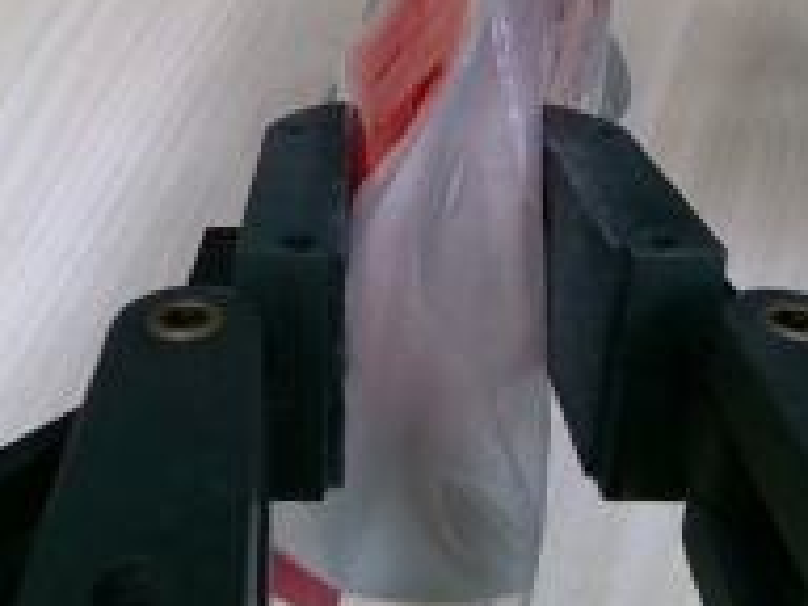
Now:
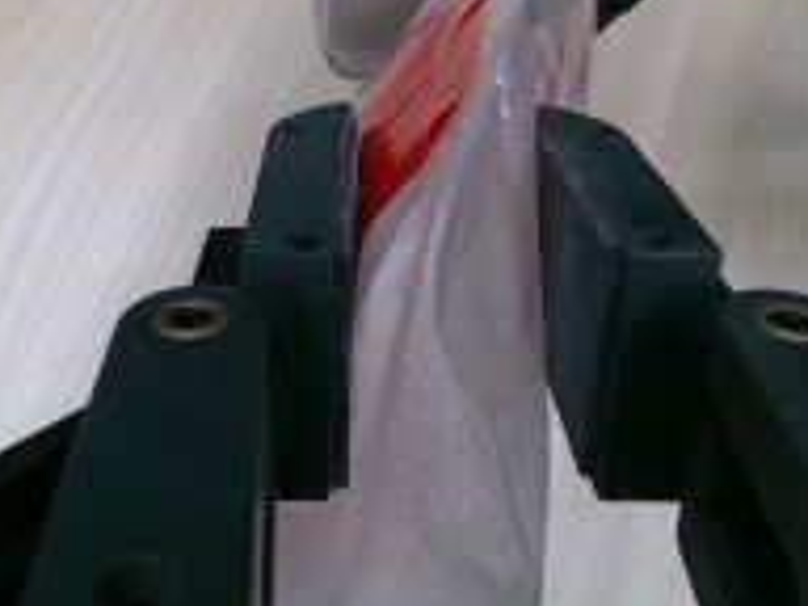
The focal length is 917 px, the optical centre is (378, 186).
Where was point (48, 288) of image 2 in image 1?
[41, 184]
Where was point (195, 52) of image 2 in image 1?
out of view
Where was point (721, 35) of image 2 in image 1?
out of view
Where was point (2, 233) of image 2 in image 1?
out of view
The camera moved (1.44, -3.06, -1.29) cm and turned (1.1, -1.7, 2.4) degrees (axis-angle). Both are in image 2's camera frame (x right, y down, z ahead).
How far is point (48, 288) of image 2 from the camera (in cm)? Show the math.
Same point in image 1: (41, 184)
Lens distortion: small
Corrected for the turn = (41, 184) rotated by (-1.1, 1.7, -2.4) degrees = (72, 215)
Parallax in y = 215 − 288 = -73 px
Pixels from centre = 215 − 186 = 29 px
Depth = (focal length × move down − pixels from centre × move ahead) ÷ parallax = (917 × (-3.06) − 29 × (-1.29)) ÷ (-73) = (-2806.02 − (-37.41)) ÷ (-73) = -2768.61 ÷ (-73) = 37.9 cm
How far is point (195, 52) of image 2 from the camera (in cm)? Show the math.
Same point in image 1: out of view, so can't triangulate
Depth by eye ≈ 43.6 cm
